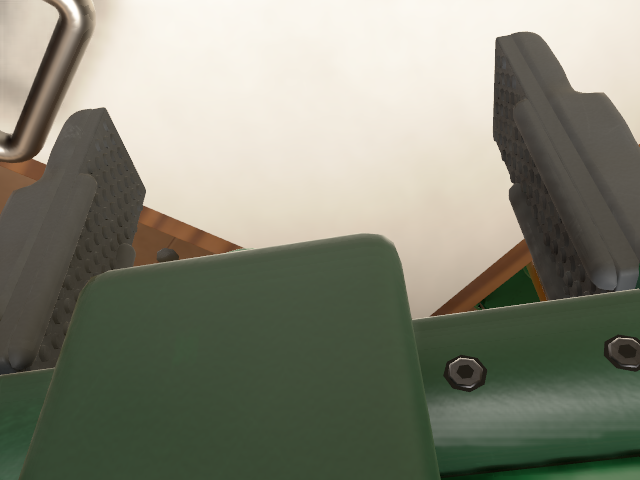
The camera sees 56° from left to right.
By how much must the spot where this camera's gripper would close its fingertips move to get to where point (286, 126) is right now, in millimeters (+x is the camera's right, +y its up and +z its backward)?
(-18, 43, -237)

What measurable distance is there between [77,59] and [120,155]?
0.537 ft

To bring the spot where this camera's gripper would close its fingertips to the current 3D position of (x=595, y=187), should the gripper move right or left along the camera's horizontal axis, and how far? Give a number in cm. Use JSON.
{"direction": "right", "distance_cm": 4.9}

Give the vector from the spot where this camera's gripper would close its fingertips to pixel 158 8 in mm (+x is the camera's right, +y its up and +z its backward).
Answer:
(-86, 97, -180)

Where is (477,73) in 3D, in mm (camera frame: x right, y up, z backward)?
(97, 103, -373)

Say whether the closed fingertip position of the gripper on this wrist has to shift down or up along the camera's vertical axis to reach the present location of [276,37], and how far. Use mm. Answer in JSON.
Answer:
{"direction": "up", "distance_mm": 86}

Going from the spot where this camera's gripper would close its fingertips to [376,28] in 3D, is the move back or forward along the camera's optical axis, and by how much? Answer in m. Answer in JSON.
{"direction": "forward", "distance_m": 0.194}

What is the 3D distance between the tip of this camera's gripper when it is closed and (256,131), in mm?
245

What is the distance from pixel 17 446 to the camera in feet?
0.237

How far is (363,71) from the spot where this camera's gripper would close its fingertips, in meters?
0.227

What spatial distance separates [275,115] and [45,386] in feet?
1.062

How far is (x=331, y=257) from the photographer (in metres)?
0.055

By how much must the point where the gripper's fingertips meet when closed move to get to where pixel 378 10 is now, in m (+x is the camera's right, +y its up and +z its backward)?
(0.037, 0.099, -0.187)

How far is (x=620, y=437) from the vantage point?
6.1 cm

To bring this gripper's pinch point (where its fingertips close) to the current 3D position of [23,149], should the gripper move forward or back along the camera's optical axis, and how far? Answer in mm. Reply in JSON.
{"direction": "forward", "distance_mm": 164}

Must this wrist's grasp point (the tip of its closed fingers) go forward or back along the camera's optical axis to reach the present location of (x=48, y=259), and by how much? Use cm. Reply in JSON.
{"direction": "back", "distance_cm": 4.3}

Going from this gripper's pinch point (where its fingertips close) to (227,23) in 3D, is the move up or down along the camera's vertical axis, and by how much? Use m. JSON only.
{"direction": "up", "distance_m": 0.092}

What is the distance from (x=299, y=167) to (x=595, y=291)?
0.328 metres

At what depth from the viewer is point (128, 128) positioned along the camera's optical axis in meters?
0.388

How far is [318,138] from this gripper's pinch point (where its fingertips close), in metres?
0.248
